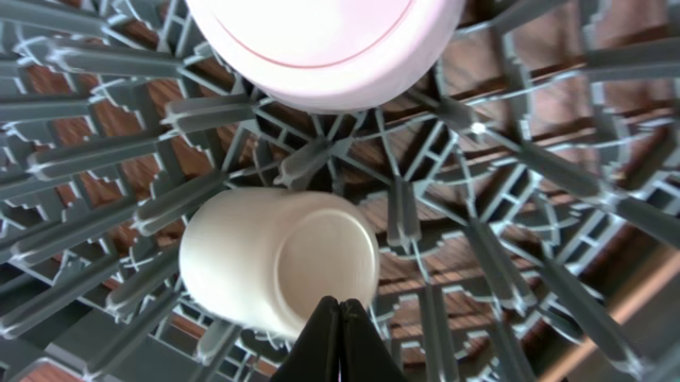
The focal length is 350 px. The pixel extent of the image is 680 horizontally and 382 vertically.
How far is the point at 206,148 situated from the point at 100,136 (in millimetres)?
83

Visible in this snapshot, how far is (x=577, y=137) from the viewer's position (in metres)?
0.19

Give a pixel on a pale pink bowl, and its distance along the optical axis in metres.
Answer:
(323,42), 0.118 metres

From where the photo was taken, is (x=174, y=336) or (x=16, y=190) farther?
(x=174, y=336)

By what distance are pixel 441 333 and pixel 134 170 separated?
233 mm

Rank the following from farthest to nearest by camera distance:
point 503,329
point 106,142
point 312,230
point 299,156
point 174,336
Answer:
point 174,336, point 503,329, point 106,142, point 299,156, point 312,230

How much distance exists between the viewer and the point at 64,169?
18.2 centimetres

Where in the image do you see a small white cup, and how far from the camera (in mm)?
(278, 264), 141 mm

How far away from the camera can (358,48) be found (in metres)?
0.12

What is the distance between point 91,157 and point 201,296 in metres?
0.10

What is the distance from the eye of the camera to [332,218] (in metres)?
0.15

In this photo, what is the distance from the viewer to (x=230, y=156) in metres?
0.22

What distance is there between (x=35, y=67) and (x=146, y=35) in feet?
0.29

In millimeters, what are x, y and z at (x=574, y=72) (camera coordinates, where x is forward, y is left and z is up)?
(180, -123, 63)

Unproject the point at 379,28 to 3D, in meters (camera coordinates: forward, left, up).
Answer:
(0.114, -0.013, 0.054)

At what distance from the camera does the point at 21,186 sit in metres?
0.24

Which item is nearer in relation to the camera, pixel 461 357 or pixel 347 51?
pixel 347 51

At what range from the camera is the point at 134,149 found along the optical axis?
0.21 metres

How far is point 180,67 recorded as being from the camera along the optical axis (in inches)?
8.23
